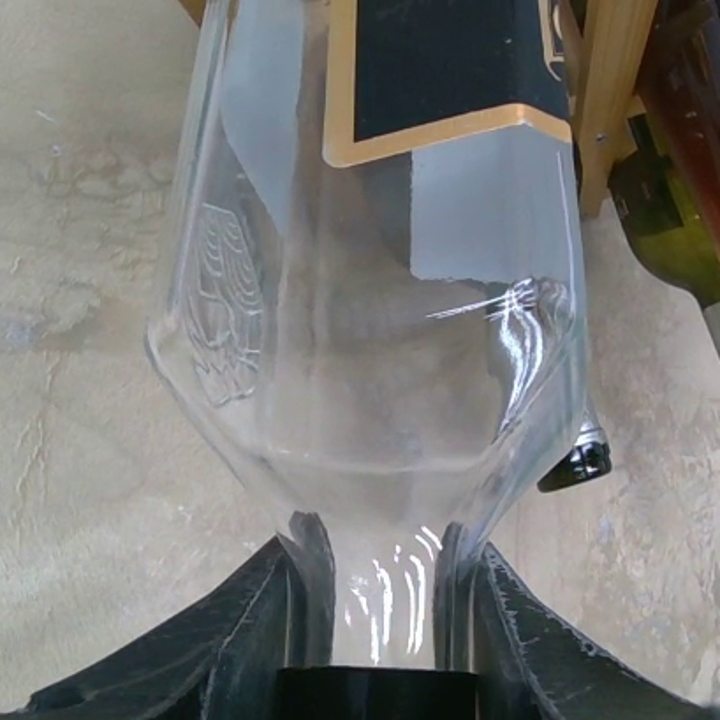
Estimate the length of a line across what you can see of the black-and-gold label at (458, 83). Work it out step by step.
Physical size ≈ 3.7 cm
Edges: (328, 83), (564, 83)
Size in the image = 564 − 328 = 236 px
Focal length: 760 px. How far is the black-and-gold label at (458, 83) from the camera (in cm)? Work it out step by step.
Distance = focal length × physical size ÷ size in the image = 760 × 3.7 ÷ 236 = 11.9 cm
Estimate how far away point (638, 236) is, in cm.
37.6
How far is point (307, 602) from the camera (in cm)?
11.5
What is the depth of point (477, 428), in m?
0.11
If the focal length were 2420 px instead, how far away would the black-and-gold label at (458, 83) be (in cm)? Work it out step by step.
Distance = focal length × physical size ÷ size in the image = 2420 × 3.7 ÷ 236 = 37.9 cm
